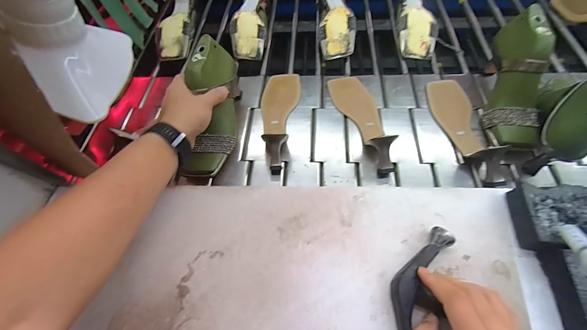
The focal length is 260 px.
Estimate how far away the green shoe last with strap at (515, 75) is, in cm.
44.5
